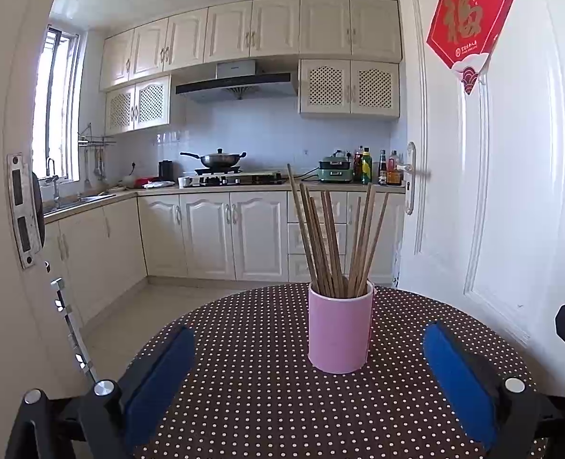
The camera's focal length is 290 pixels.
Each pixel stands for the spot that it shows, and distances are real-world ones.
How long would a straight line from point 289,71 to point 145,140 be?
Answer:
Roughly 1.45 m.
Which of point 145,140 and point 174,451 is at the greater distance from the camera?
Answer:
Point 145,140.
What's the camera's distance to point 278,210?
Answer:
Roughly 1.96 m.
Not the pixel distance, the real one: how far is point 278,210 from point 463,295?
Answer:
Roughly 1.47 m.
Compute the norm of the vector from point 174,451 to point 278,390.
Answer:
Roughly 0.15 m.
What's farther from the viewpoint: point 189,232 or point 278,390?
Answer:
Point 189,232.
What's the camera depth reading for point 289,71?
Answer:
Roughly 2.09 m.
